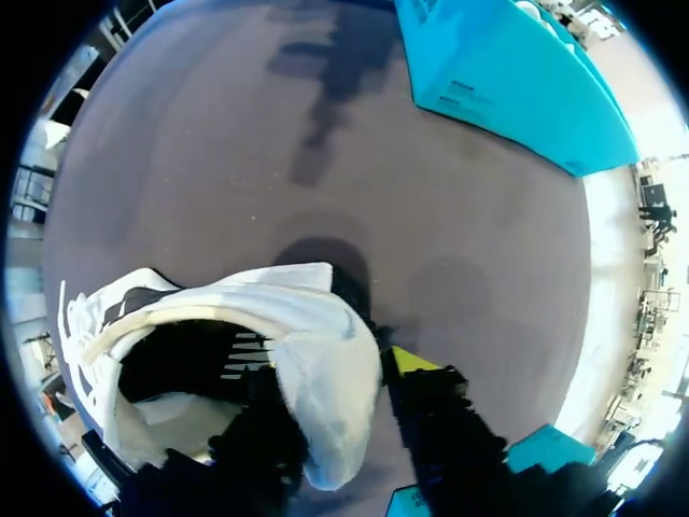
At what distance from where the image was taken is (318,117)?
151 millimetres

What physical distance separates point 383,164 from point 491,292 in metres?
0.14

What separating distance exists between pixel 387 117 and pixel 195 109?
18.0cm

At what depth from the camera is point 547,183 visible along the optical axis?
195mm

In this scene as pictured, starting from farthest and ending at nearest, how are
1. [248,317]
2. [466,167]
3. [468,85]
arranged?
[466,167]
[468,85]
[248,317]

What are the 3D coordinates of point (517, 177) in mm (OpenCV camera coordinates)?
(167, -93, 184)

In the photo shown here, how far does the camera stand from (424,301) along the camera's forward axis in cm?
16.6

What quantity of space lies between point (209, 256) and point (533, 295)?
0.991ft

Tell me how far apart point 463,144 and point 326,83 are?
0.445 feet

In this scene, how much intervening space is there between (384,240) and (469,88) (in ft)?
0.48

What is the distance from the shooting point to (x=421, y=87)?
0.15 m

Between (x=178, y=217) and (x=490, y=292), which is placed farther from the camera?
(x=490, y=292)

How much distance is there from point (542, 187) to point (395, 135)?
0.19 metres

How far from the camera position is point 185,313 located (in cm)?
6.7

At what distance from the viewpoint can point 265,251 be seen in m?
0.15

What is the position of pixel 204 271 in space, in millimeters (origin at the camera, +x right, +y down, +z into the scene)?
(-115, 5, 139)

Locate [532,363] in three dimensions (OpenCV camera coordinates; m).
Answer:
(0.206, 0.118, 0.193)

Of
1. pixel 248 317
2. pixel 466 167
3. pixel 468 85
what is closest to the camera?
pixel 248 317

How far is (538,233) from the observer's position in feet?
0.62

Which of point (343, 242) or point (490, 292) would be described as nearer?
point (343, 242)

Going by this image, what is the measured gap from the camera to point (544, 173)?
194 mm

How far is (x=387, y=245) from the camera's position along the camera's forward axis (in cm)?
16.1

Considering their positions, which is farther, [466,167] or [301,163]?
[466,167]
